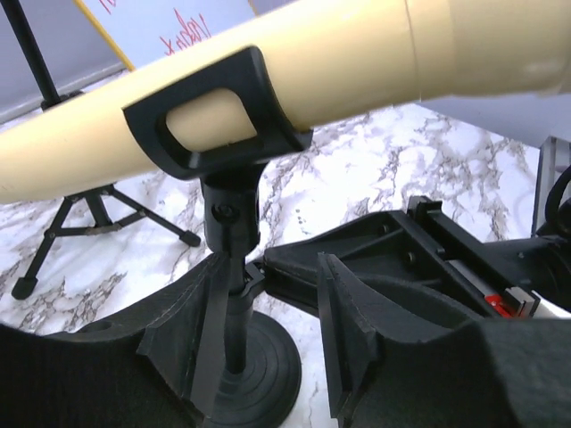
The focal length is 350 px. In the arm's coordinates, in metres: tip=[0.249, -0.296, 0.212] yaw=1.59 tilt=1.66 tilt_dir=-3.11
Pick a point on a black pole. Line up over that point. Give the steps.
Black pole: at (30, 53)
Going straight down, the gripper lands at: (272, 262)
Gap right in the picture ~ -0.172 m
Gap up in the picture ~ 0.154 m
Picture right, in the arm's axes = (cos(yaw), sin(yaw)) = (cos(1.59), sin(1.59)) = (-0.019, 1.000)
Picture up, in the arm's axes = (-sin(yaw), cos(yaw)) = (-1.000, -0.019)
Move = gap right * picture right + gap up * picture up = -0.172 * (-0.019, 1.000) + 0.154 * (-1.000, -0.019) = (-0.151, -0.175) m
Target = tip + move = (0.249, -0.296) + (-0.151, -0.175) = (0.098, -0.471) m
Length of the move = sqrt((-0.151)**2 + (-0.175)**2) = 0.231 m
Lined up to begin with (within 0.02 m)? 0.231 >= 0.02, so no
